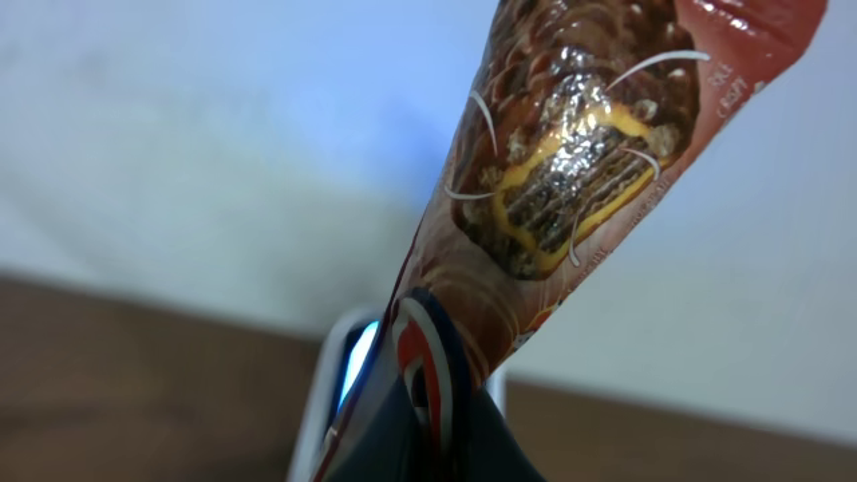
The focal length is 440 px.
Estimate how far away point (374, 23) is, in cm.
16.7
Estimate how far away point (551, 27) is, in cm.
6.5
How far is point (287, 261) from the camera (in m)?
0.244
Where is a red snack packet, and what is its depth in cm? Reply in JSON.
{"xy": [617, 79], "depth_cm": 6.1}
